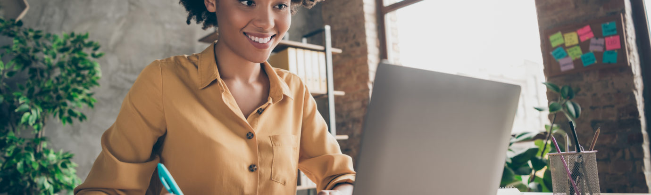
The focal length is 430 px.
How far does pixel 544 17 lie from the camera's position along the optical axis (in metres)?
2.90

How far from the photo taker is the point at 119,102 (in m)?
3.12

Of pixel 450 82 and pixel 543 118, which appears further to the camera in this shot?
pixel 543 118

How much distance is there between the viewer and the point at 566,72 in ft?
9.10

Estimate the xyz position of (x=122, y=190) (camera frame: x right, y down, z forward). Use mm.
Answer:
(-401, 184, 843)

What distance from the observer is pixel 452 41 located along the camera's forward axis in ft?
12.1

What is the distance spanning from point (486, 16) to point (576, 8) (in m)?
0.82

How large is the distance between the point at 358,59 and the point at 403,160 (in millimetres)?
3415

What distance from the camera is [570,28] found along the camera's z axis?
274 centimetres

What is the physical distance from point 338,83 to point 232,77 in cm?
313

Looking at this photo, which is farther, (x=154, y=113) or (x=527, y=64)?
(x=527, y=64)

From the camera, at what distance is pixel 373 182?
545 millimetres

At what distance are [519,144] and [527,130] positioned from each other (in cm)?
12

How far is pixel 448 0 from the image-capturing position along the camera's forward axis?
3.68m

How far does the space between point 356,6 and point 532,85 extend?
168 centimetres

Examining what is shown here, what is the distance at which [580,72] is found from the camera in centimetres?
272

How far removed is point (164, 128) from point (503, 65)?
9.96 ft

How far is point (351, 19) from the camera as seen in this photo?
4.04 m

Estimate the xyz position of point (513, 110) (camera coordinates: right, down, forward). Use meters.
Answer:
(0.31, 0.02, 0.70)

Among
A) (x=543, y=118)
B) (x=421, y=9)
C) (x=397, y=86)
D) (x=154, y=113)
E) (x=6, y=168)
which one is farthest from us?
(x=421, y=9)

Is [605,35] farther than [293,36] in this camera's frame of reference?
No

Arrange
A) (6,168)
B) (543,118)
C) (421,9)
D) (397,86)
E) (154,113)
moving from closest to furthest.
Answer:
(397,86), (154,113), (6,168), (543,118), (421,9)

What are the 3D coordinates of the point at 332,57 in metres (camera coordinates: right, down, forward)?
(0.07, -0.40, 4.22)
